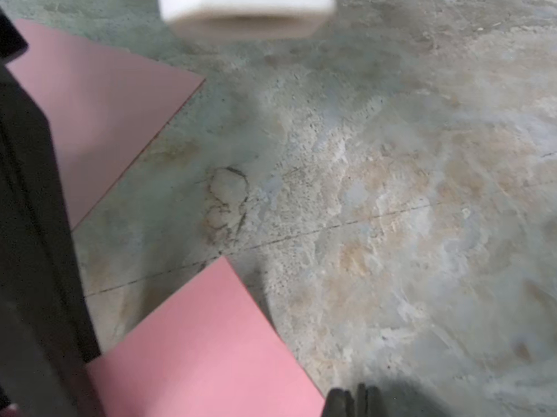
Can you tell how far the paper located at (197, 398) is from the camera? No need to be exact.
Approximately 0.10 m

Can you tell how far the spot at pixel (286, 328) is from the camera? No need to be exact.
Approximately 0.11 m

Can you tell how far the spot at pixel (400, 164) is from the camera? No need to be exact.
Approximately 0.13 m

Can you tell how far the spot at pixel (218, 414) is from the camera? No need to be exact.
Approximately 0.10 m

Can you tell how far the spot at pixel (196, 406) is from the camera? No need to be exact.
Approximately 0.10 m

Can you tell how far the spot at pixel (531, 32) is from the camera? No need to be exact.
Approximately 0.16 m

